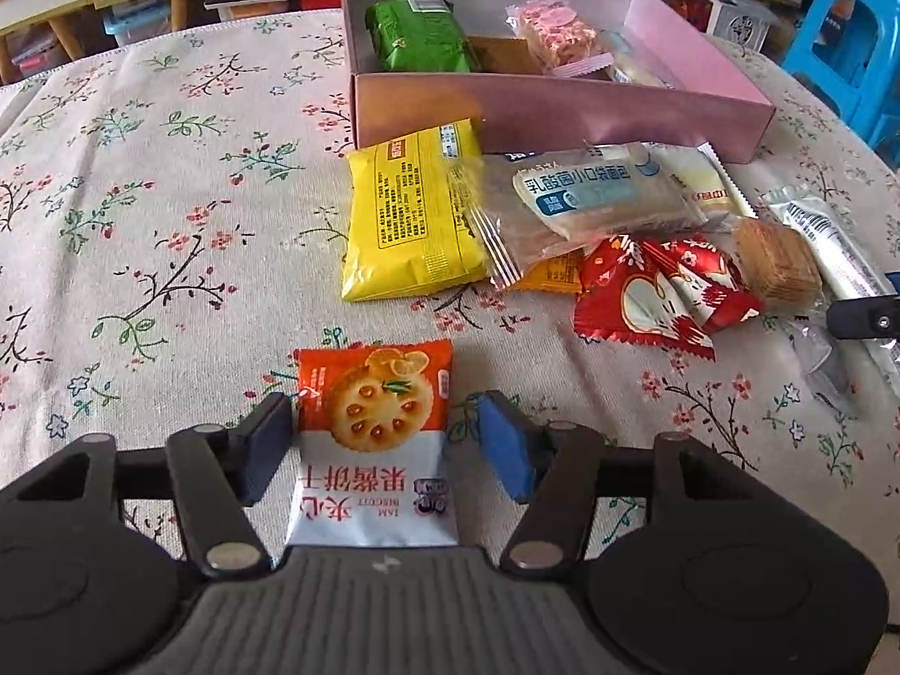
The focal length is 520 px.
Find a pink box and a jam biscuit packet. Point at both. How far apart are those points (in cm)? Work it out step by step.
Pink box: pixel (720, 108), depth ≈ 22.9 cm
Jam biscuit packet: pixel (371, 479), depth ≈ 13.6 cm
Gap across the image ≈ 24.4 cm
Depth gap = 22.9 - 13.6 = 9.3 cm
Distance = √(gap across the image² + depth gap²) = √(24.4² + 9.3²) = 26.1 cm
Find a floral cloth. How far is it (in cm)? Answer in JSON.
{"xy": [113, 245], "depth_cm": 21.0}
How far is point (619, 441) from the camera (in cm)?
15.5
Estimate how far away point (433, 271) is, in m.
0.177
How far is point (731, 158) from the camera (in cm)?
25.9
